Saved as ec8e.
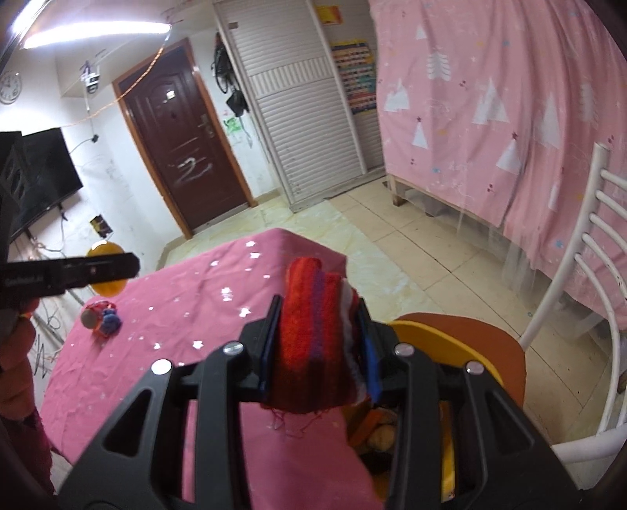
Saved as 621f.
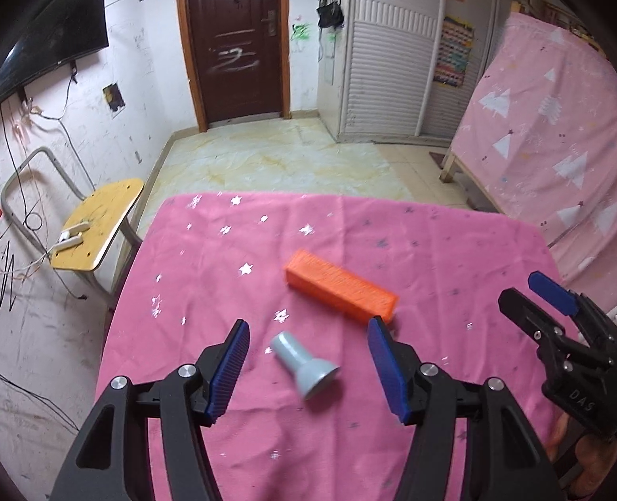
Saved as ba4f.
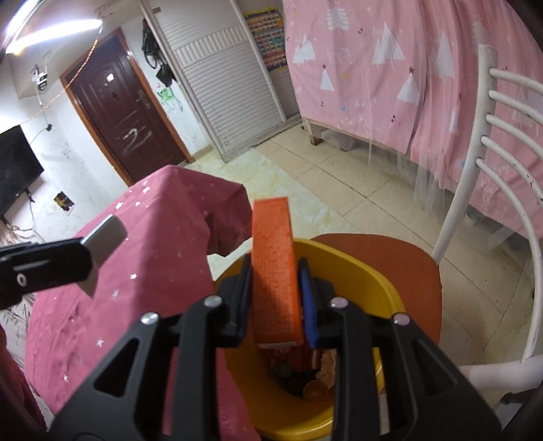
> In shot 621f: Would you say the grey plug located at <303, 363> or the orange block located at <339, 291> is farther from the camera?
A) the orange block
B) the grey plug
A
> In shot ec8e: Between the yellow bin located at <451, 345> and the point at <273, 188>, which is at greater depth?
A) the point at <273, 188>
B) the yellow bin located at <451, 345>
A
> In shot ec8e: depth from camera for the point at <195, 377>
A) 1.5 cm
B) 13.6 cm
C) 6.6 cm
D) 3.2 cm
C
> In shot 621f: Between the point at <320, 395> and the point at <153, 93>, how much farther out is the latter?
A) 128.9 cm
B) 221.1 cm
A
